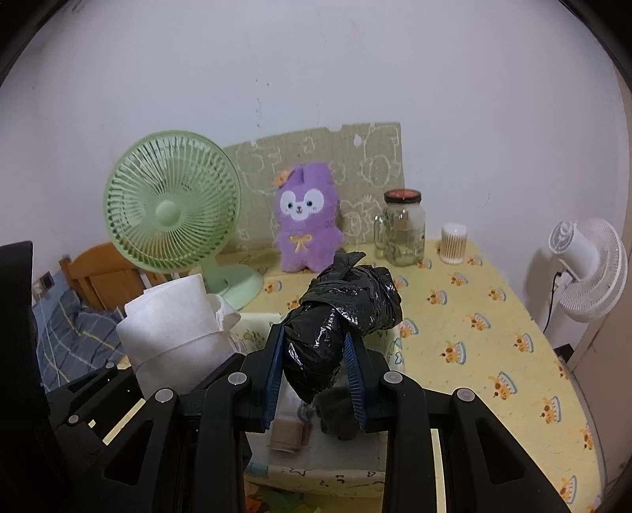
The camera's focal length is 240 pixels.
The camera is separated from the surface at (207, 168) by 0.291 meters.
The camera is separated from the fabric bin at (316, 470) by 0.107 meters.
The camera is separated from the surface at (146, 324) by 0.106 meters.
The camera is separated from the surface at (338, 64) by 0.368 meters.
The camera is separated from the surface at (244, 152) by 0.490 meters.
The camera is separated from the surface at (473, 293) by 0.348 meters.
